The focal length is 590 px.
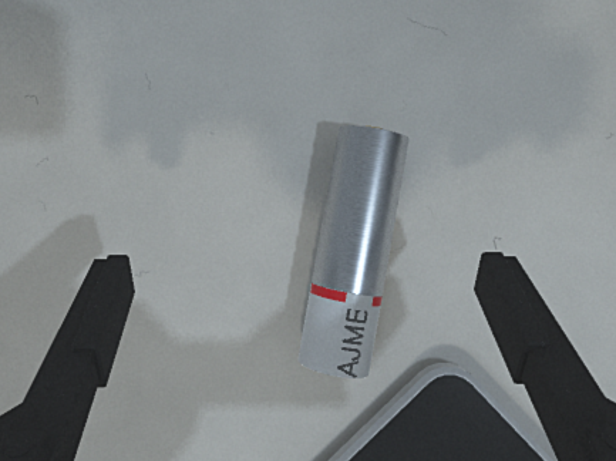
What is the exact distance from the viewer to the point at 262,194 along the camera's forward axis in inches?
7.29

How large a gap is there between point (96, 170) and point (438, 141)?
108 millimetres

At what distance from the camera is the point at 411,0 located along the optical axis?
186 millimetres

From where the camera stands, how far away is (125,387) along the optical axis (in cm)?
18.5

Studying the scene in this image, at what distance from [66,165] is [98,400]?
7.4 cm

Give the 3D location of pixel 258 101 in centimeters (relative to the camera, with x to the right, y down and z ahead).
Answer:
(-1.6, -4.1, 18.4)

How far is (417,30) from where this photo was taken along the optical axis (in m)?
0.186

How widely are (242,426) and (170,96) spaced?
0.105m

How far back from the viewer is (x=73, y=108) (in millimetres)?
182

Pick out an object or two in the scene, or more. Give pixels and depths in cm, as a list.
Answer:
- battery (353,251): 16.5 cm

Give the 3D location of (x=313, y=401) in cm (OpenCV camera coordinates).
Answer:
(0.2, 5.3, 18.7)

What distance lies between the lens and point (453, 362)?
0.618 ft

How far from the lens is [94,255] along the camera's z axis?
183mm

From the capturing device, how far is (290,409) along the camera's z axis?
0.613ft
